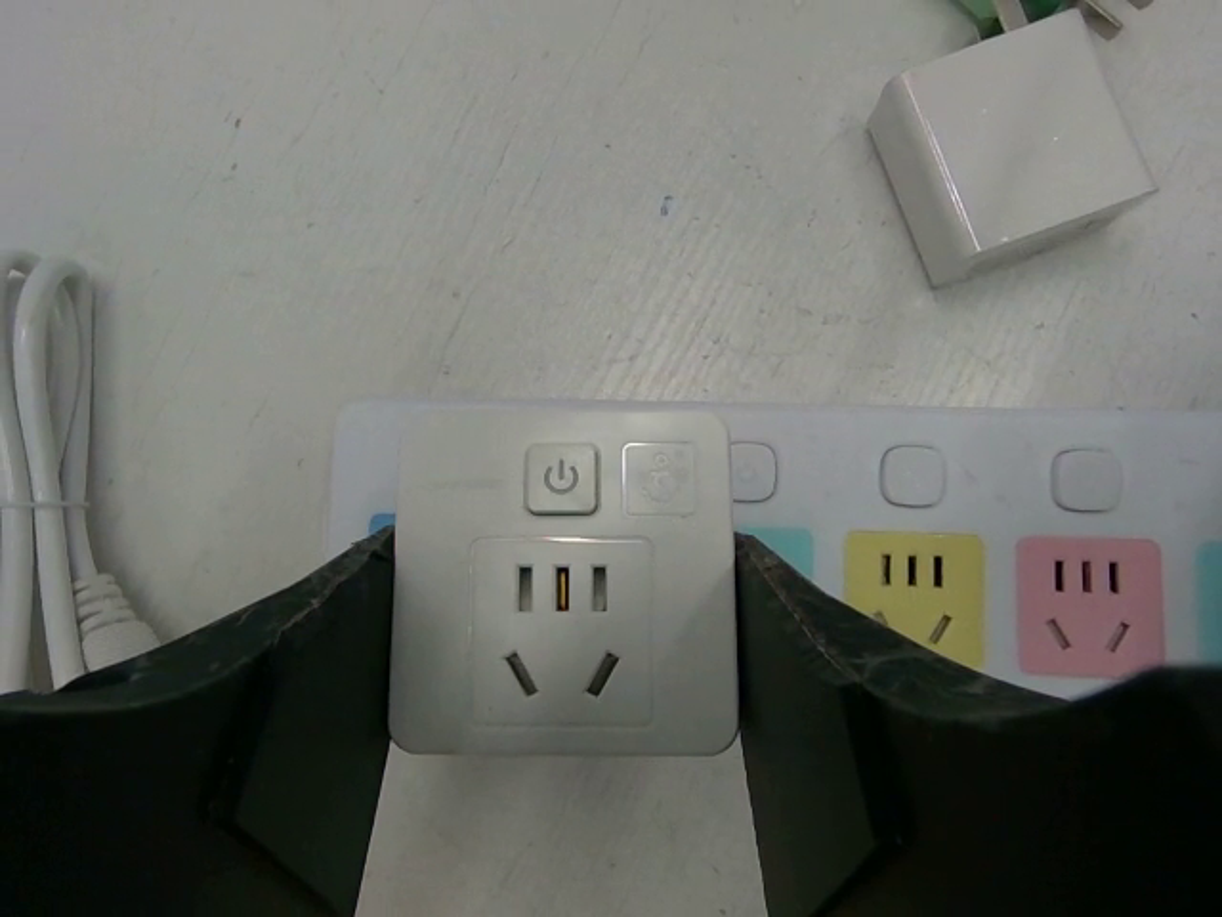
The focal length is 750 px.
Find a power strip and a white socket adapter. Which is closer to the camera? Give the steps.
Power strip: at (1041, 545), depth ≈ 18.6 cm
White socket adapter: at (566, 533), depth ≈ 12.8 cm
Compare the depths: 12.8 < 18.6
Closer to the camera: white socket adapter
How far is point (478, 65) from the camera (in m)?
0.24
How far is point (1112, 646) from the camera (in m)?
0.18
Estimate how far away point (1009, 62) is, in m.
0.20
